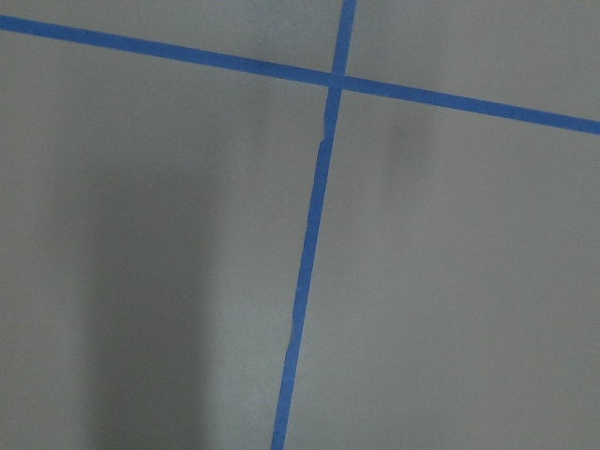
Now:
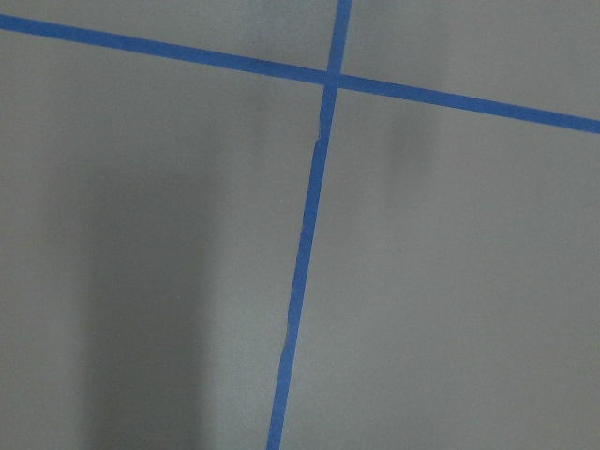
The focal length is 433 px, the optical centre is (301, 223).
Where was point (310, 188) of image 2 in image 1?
[315, 189]
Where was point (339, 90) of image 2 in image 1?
[344, 91]
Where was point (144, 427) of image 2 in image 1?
[151, 424]
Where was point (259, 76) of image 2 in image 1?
[264, 77]
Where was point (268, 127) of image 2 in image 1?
[273, 127]
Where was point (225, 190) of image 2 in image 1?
[231, 190]
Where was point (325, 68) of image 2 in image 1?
[330, 70]
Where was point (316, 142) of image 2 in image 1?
[320, 143]
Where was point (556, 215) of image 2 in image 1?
[557, 215]
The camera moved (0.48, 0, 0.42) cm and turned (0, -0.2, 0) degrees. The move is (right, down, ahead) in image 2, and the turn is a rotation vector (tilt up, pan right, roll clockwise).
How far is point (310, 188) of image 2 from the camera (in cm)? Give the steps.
Match in image 1: (315, 189)
Lens distortion: small
Corrected for the turn = (315, 189) rotated by (0, 0.2, 0) degrees = (317, 189)
Disparity in x = 317 - 310 = 7 px, too small to triangulate
Depth by eye ≈ 32.1 cm
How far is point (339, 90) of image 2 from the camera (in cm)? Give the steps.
Match in image 1: (344, 91)
Lens distortion: small
Corrected for the turn = (344, 91) rotated by (0, 0.2, 0) degrees = (346, 91)
Disparity in x = 346 - 339 = 7 px, too small to triangulate
Depth by eye ≈ 31.8 cm
